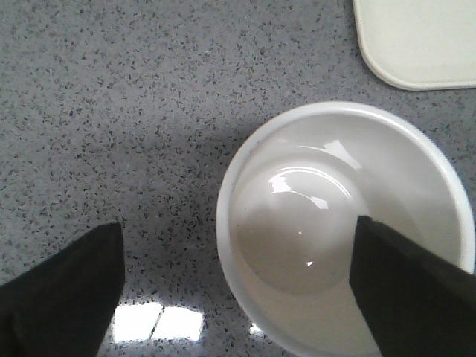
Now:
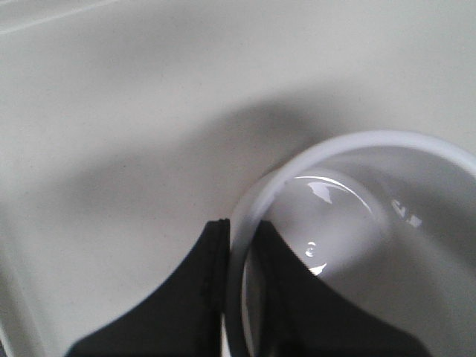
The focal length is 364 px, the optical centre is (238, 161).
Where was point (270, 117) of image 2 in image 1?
out of view
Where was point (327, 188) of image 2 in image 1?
out of view
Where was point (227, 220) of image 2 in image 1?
on the gripper
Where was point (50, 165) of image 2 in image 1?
out of view
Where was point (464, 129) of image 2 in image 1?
out of view
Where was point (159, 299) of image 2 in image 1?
on the gripper
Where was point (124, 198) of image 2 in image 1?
out of view
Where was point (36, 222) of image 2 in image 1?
out of view
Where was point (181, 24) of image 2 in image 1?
out of view
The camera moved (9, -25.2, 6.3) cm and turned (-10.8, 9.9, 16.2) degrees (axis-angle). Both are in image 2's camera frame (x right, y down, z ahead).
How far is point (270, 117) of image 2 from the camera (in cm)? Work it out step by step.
Match in image 1: out of view, so can't triangulate
Depth ≈ 18.8 cm
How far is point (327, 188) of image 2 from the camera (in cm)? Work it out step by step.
Match in image 1: out of view, so can't triangulate
Depth ≈ 17.6 cm
